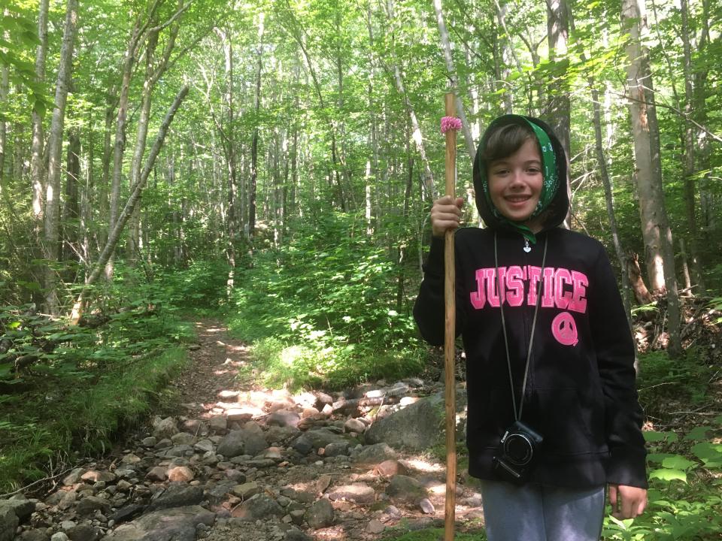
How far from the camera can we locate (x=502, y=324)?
1.51m

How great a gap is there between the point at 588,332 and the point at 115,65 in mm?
18110

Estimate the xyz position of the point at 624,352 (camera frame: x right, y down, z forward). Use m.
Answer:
(0.85, 0.26, 1.51)

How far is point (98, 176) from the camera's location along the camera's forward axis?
25.0 m

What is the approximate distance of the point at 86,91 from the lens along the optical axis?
15.1 meters

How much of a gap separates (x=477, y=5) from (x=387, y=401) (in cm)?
740

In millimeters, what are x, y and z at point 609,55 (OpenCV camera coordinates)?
(2415, -2087, 4578)

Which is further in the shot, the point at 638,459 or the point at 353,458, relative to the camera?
the point at 353,458

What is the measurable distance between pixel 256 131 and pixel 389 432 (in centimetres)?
1519

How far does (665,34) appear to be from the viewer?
1042 centimetres

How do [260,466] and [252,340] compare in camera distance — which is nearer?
[260,466]

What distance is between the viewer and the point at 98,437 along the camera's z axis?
5.04 metres

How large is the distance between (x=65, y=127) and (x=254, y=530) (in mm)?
13536

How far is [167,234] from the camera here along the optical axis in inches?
936

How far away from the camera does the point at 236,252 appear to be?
66.0 feet

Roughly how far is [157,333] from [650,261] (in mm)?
8608

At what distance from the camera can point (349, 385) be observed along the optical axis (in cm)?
806

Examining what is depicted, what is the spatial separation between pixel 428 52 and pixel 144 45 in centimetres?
674

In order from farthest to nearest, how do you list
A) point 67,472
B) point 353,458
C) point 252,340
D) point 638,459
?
point 252,340 > point 353,458 > point 67,472 > point 638,459

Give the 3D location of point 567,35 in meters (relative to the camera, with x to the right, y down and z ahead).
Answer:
(3.06, -3.48, 6.98)

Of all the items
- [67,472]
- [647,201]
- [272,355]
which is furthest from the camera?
[272,355]

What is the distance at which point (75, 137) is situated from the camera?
1555 centimetres

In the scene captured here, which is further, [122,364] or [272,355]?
[272,355]
